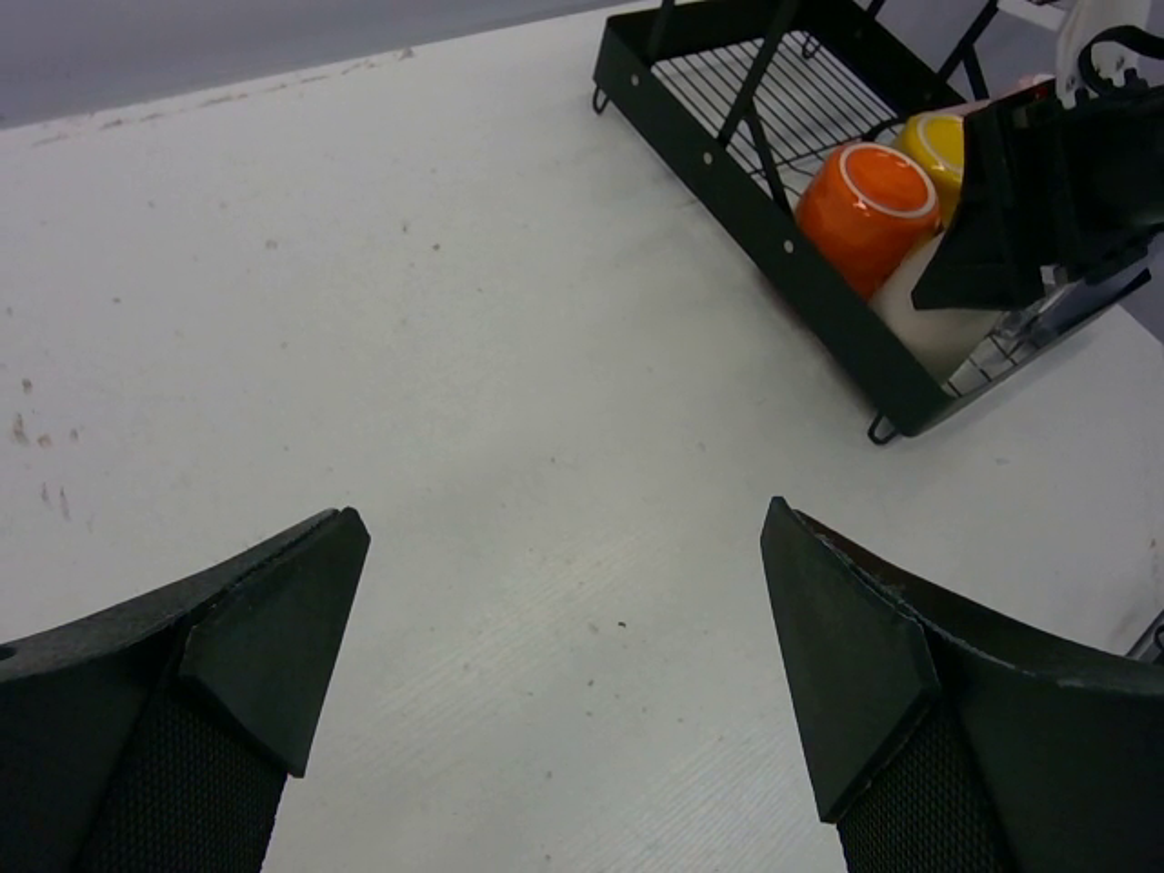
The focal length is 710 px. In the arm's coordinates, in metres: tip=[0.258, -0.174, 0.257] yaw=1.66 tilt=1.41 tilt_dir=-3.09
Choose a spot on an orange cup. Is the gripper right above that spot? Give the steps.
Orange cup: at (866, 210)
Spot straight below the gripper: (473, 751)
Offset right in the picture ≈ 0.215 m
Offset up in the picture ≈ 0.306 m
Picture right, in the arm's axes = (cos(yaw), sin(yaw)) = (cos(1.66), sin(1.66)) = (-0.089, 0.996)
Picture up, in the arm's axes = (-sin(yaw), cos(yaw)) = (-0.996, -0.089)
Move = offset right · picture right + offset up · picture up = 0.215 · (-0.089, 0.996) + 0.306 · (-0.996, -0.089) = (-0.324, 0.187) m
Target = tip + move = (0.258, -0.174) + (-0.324, 0.187) = (-0.066, 0.013) m
Length of the move = √((-0.324)² + 0.187²) = 0.374 m
Lined up (within 0.02 m)? 0.374 ≥ 0.02, so no
